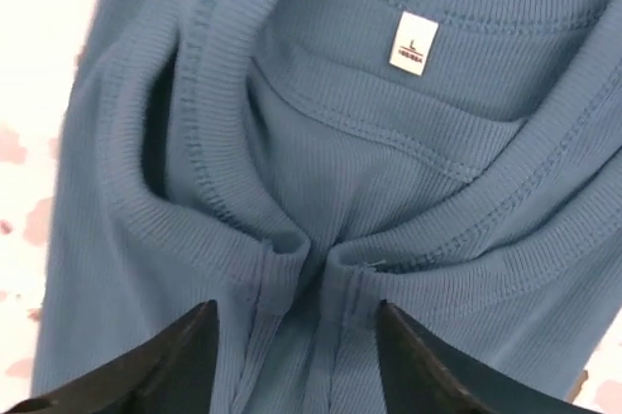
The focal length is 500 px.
Looking at the image, does the white size label sit to the right of the end effector?

Yes.

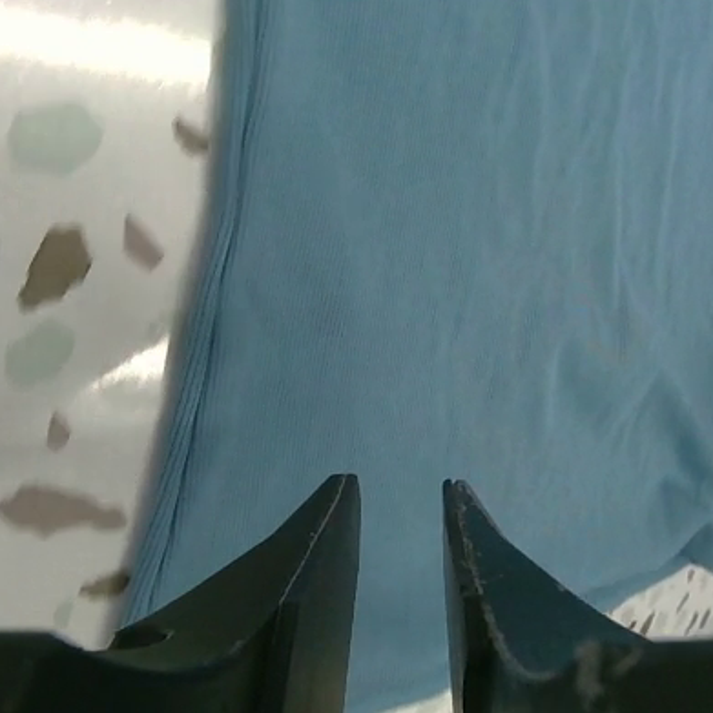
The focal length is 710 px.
Looking at the image, does the cloth at (520, 237) sit to the right of the end effector?

Yes.

